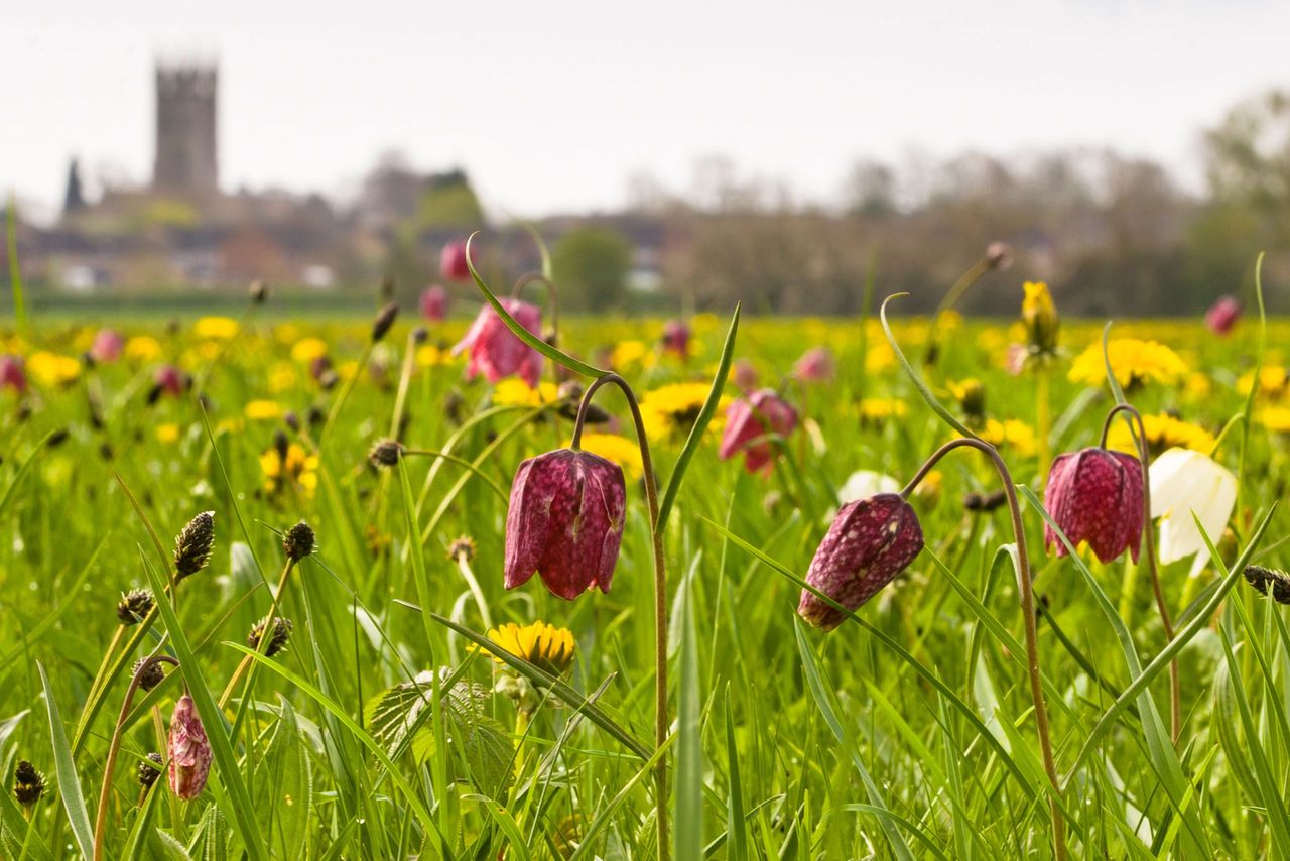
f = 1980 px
Prompt: Width of the snake's head fritillary flower at (565, 521) please. Reply in plain English.
Response: Something like 0.030m.

Prompt: For this image, determine the depth of the curved flower stem at (1150, 551). Reply in plain English.
Response: 0.587m from the camera.

Prompt: Estimate the distance between the camera and the green leaf at (700, 423). Reply in plain English.
Response: The green leaf at (700, 423) sits about 0.463m away.

